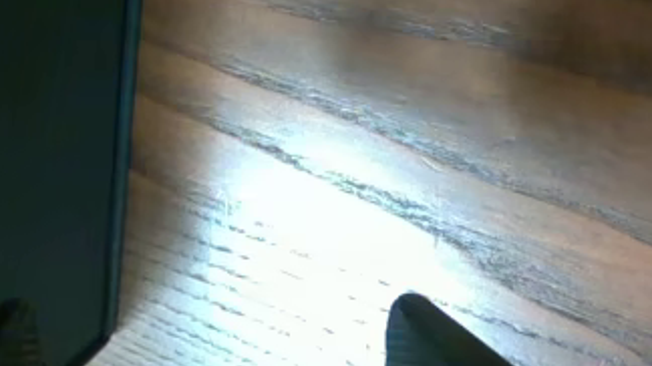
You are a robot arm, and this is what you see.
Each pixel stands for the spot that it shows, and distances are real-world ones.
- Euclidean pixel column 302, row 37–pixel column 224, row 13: 1.9 cm
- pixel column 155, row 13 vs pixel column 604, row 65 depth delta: 2.2 cm
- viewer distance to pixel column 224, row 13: 14.1 cm
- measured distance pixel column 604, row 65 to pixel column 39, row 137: 10.7 cm
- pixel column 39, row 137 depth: 12.5 cm
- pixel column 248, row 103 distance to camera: 14.6 cm
